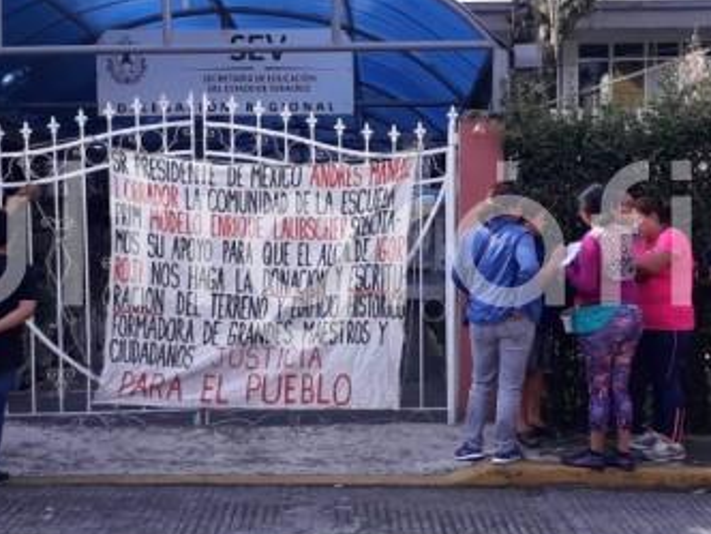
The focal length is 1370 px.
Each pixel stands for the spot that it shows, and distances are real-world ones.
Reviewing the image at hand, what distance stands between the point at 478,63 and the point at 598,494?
7.52 meters

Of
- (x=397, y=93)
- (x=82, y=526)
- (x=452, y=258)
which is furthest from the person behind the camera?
(x=397, y=93)

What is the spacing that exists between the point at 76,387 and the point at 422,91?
8.04m

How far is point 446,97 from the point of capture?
1726 centimetres

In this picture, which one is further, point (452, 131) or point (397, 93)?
point (397, 93)

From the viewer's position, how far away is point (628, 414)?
8.45 m

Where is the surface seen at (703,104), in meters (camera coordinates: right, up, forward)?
(2.41, 1.13, 9.50)

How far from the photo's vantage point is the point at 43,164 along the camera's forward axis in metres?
10.9

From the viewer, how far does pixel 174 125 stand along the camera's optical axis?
961 cm

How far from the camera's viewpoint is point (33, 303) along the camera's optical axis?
806 centimetres

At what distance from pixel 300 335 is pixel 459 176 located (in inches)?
60.8

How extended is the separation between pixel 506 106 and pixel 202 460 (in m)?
3.31

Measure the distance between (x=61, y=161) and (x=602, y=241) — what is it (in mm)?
4283

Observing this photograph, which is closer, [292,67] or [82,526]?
[82,526]

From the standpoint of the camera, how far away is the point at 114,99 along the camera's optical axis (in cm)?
1458

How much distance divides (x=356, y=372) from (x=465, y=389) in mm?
793

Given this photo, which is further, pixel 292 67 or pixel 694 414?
pixel 292 67

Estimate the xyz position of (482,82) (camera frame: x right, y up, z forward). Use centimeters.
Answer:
(148, 214, 1597)

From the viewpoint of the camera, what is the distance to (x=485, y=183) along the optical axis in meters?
9.38

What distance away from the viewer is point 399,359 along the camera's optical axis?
950cm

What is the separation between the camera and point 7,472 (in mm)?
8503

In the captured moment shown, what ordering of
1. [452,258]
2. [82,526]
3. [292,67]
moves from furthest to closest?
1. [292,67]
2. [452,258]
3. [82,526]

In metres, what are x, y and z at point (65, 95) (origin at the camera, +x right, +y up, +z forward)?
(-3.61, 2.13, 17.09)
